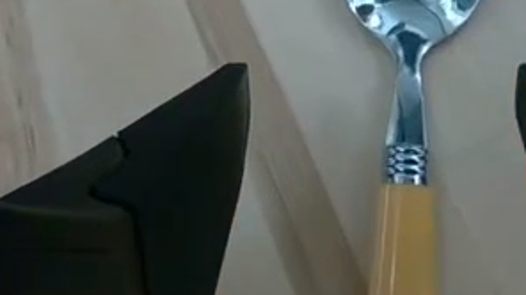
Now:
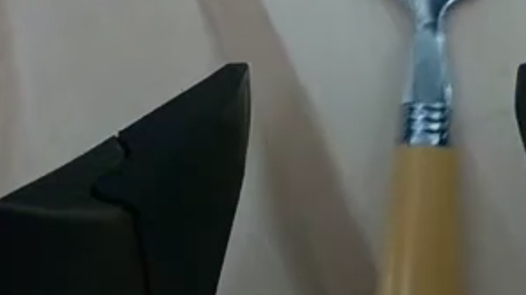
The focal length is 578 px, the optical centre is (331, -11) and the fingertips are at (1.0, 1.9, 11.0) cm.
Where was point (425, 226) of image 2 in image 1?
[407, 255]
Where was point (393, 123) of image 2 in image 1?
[379, 164]
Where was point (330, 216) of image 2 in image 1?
[328, 245]
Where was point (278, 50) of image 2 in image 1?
[278, 95]
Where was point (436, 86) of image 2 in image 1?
[415, 129]
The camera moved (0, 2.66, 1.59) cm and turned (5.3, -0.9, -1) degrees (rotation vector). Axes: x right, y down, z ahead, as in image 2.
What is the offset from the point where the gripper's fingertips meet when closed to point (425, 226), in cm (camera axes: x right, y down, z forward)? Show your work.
Match in image 1: (407, 255)
Lens distortion: small
With the camera's turn undone = (407, 255) rotated by (-5.3, 0.9, 1) degrees = (415, 325)
Shift in y = 325 − 226 = 99 px
Pixels from centre = 325 − (-11) = 336 px
Depth = (focal length × move down − pixels from centre × move ahead) ÷ shift = (578 × 2.66 − 336 × 1.59) ÷ 99 = (1537.48 − 534.24) ÷ 99 = 1003.24 ÷ 99 = 10.1 cm
Right of the camera = (x − centre x) × depth ÷ focal length = (425 − 331) × 10.1 ÷ 578 = 1.6 cm
Down from the camera = (y − centre y) × depth ÷ focal length = (226 − (-11)) × 10.1 ÷ 578 = 4.1 cm
Offset = (right, down, depth) − fingertips = (1.6, 4.1, 10.1) − (1.0, 1.9, 11.0) = (0.6, 2.2, -0.9) cm
Is that point where the fingertips would close? no
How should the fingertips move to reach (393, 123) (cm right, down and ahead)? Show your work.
Match in image 1: (379, 164)
Lens distortion: small
With the camera's turn undone = (379, 164) rotated by (-5.3, 0.9, 1) degrees = (386, 225)
Shift in y = 225 − 123 = 102 px
Pixels from centre = 225 − (-11) = 236 px
Depth = (focal length × move down − pixels from centre × move ahead) ÷ shift = (578 × 2.66 − 236 × 1.59) ÷ 102 = (1537.48 − 375.24) ÷ 102 = 1162.24 ÷ 102 = 11.4 cm
Right of the camera = (x − centre x) × depth ÷ focal length = (393 − 331) × 11.4 ÷ 578 = 1.2 cm
Down from the camera = (y − centre y) × depth ÷ focal length = (123 − (-11)) × 11.4 ÷ 578 = 2.6 cm
Offset = (right, down, depth) − fingertips = (1.2, 2.6, 11.4) − (1.0, 1.9, 11.0) = (0.2, 0.7, 0.4) cm
Is that point where the fingertips would close? yes
